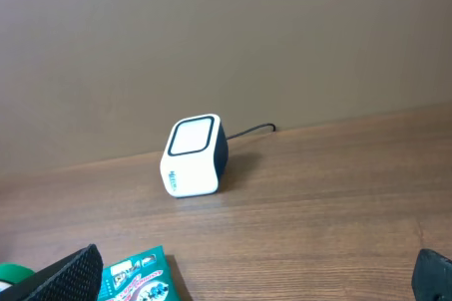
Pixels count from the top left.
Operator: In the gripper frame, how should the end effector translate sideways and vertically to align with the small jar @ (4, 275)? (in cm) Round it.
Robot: 27 cm to the left, 19 cm down
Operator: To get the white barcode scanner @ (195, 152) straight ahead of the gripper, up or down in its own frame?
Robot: down
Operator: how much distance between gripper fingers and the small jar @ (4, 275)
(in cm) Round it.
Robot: 38 cm
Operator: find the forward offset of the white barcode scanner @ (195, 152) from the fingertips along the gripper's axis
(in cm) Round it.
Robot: 37 cm
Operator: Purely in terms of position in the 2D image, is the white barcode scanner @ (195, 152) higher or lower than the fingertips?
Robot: higher
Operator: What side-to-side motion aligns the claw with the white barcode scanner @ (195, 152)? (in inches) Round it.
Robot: 4 in to the left
